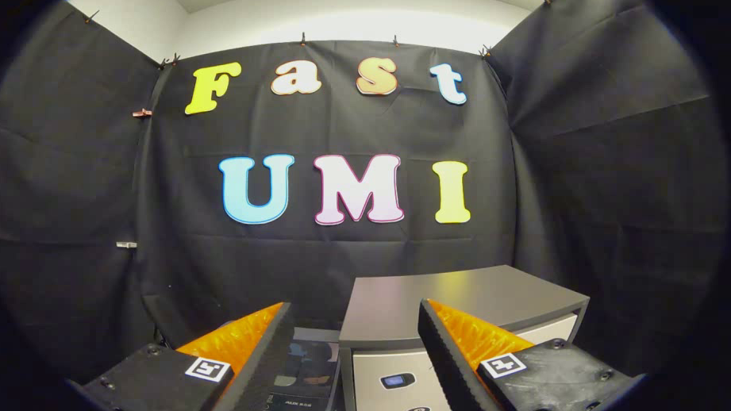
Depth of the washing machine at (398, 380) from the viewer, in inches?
approx. 11.2in
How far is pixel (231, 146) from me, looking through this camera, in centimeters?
approx. 99.2cm
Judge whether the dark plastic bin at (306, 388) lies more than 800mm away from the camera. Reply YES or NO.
NO
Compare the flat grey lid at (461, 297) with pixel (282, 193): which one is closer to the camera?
the flat grey lid at (461, 297)
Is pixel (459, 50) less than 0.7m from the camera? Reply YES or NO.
NO
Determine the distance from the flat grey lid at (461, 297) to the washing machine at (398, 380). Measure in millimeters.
approx. 192mm
